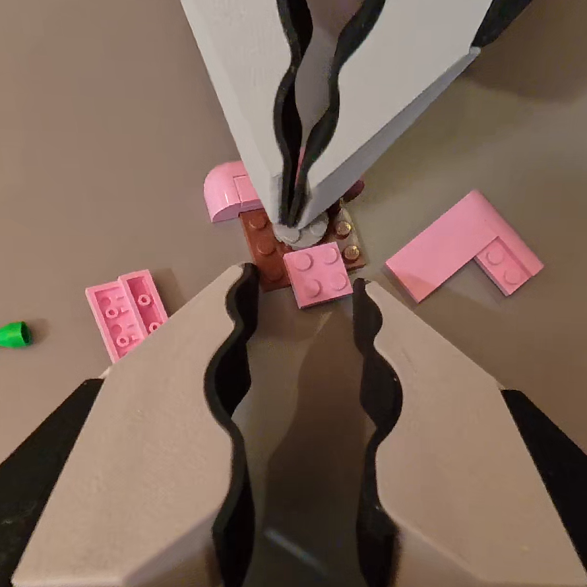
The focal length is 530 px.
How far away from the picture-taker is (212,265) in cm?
15.5

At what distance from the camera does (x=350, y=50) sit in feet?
0.34

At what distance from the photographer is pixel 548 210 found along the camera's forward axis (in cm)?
17.7

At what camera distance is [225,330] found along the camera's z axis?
0.11 meters

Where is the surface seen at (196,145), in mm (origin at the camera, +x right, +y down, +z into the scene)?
(-28, -44, 165)

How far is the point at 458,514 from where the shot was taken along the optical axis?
6.9 centimetres

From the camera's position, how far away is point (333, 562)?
135 millimetres

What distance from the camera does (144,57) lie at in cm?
17.2

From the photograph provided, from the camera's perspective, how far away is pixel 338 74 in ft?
0.36

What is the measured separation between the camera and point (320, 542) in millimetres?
136
